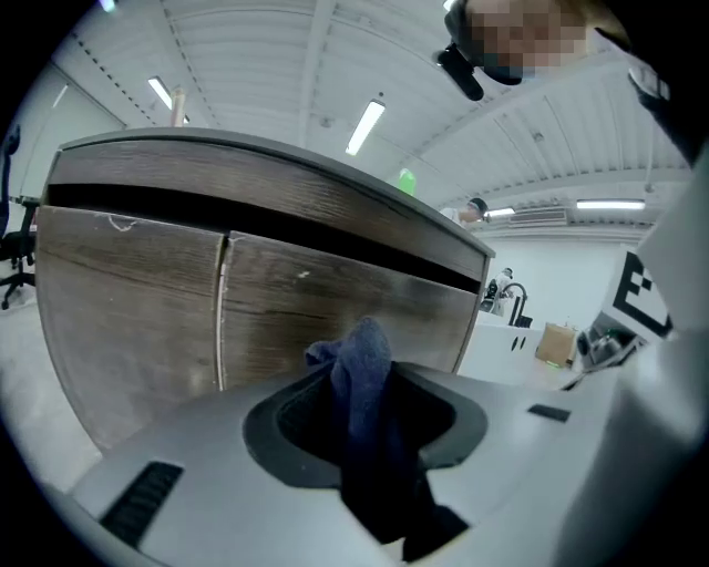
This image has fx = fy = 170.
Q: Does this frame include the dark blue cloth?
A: yes
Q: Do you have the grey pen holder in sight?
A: no
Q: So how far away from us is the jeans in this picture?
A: This photo doesn't show any jeans.
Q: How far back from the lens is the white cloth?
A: I can't answer that: there isn't a white cloth in the photo.
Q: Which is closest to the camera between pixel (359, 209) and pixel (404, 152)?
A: pixel (359, 209)
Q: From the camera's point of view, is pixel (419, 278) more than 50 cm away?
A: no
